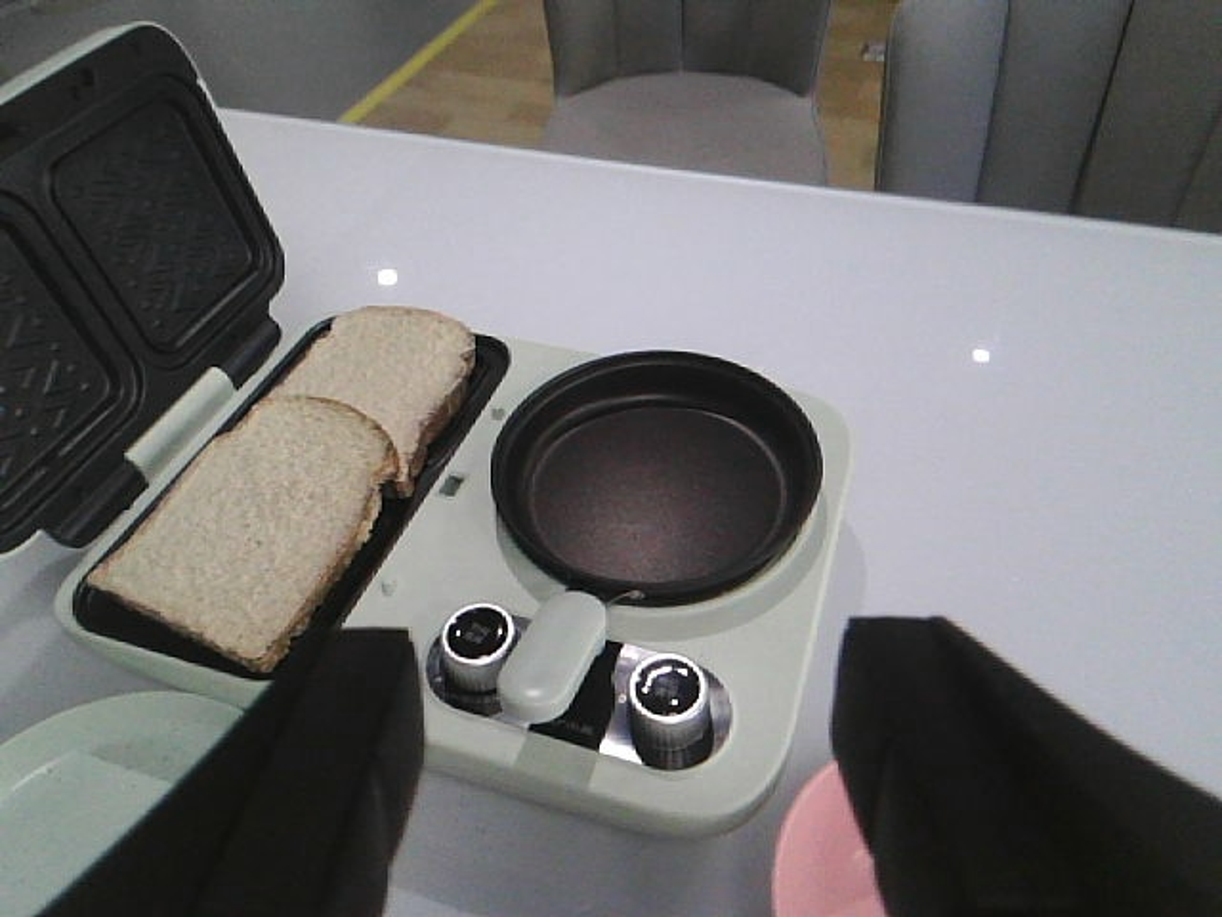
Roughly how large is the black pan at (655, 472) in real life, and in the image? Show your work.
Physical size ≈ 16.0 cm
Edge pixels: (493, 478), (820, 478)
Size in pixels = 820 − 493 = 327 px
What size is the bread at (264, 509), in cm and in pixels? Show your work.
Physical size ≈ 13.3 cm
Edge pixels: (175, 629), (343, 405)
Size in pixels = √((343 − 175)² + (629 − 405)²) = 280 px
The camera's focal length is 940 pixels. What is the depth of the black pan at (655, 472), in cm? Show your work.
Distance from the camera = focal length × physical size ÷ size in pixels = 940 × 16.0 ÷ 327 = 46.0 cm
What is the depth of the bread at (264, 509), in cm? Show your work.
Distance from the camera = focal length × physical size ÷ size in pixels = 940 × 13.3 ÷ 280 = 44.6 cm
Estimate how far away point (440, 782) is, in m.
0.43
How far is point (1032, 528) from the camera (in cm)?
52.1
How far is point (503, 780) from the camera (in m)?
0.39
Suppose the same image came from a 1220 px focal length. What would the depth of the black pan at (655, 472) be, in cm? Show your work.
Distance from the camera = focal length × physical size ÷ size in pixels = 1220 × 16.0 ÷ 327 = 59.7 cm
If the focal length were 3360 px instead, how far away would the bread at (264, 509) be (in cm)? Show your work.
Distance from the camera = focal length × physical size ÷ size in pixels = 3360 × 13.3 ÷ 280 = 159.6 cm
